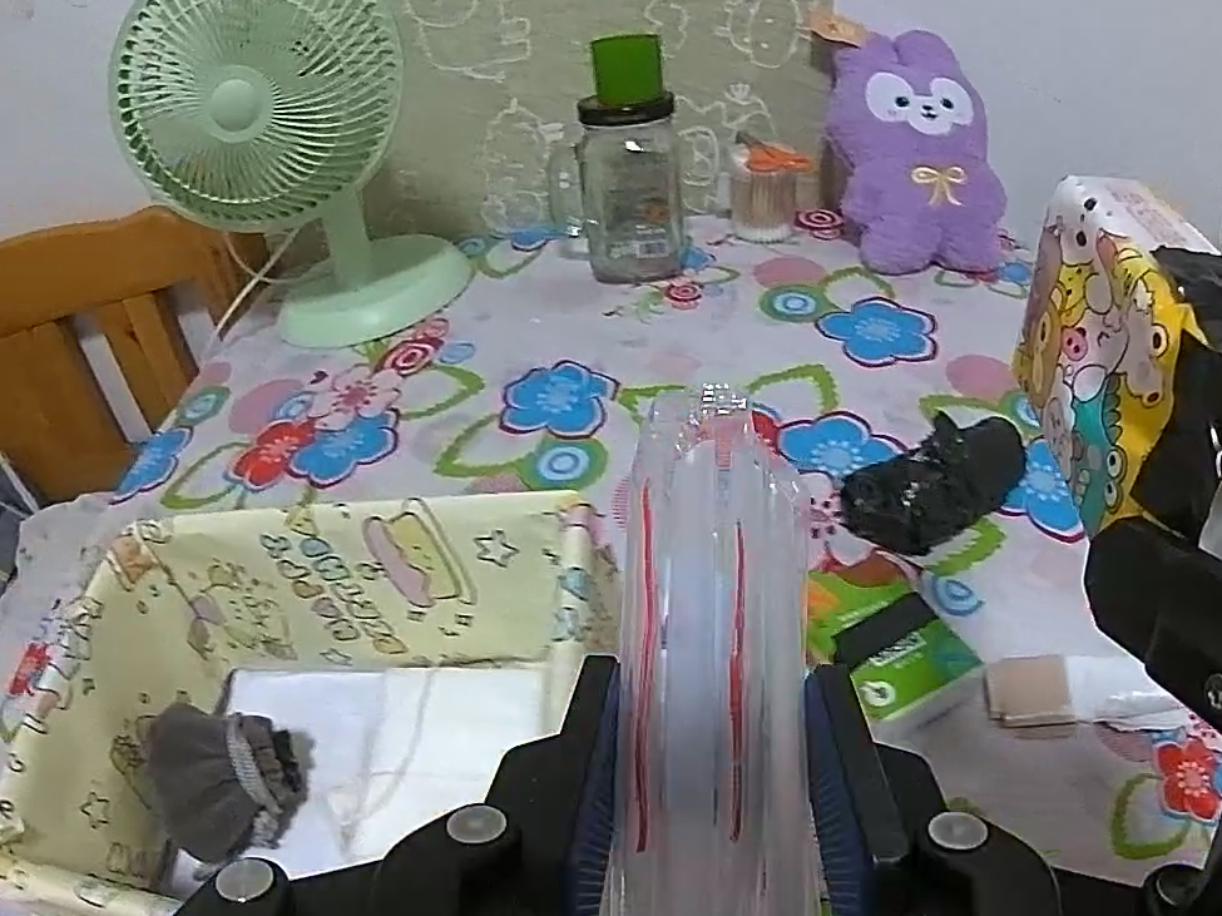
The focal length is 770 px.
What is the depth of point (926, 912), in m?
0.07
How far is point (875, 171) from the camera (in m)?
0.56
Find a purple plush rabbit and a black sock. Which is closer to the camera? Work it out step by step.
Purple plush rabbit: pixel (919, 171), depth: about 54.9 cm
Black sock: pixel (931, 484), depth: about 35.0 cm
Compare the depths: 35.0 < 54.9
Answer: black sock
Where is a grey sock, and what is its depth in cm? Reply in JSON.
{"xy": [223, 778], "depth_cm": 22.4}
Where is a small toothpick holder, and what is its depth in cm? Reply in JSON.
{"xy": [773, 189], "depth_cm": 60.4}
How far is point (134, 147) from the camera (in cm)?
38.5
